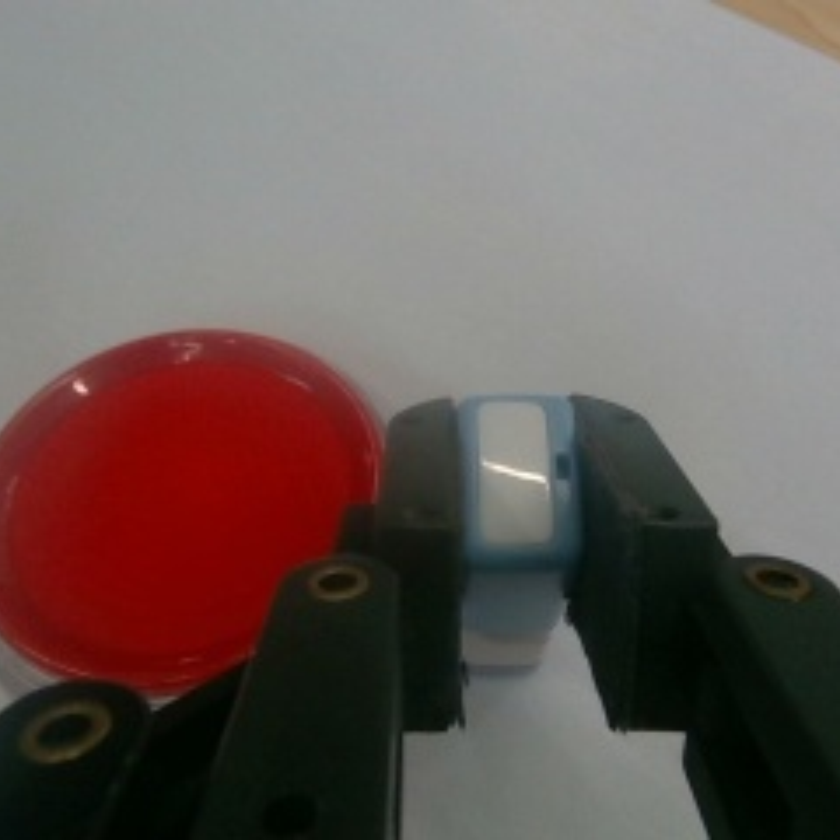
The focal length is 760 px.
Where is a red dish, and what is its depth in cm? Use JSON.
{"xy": [173, 502], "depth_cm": 14.1}
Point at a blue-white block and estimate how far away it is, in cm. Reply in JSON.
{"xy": [512, 509], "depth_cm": 8.9}
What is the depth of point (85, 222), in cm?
20.3
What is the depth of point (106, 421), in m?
0.150
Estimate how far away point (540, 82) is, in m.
0.253
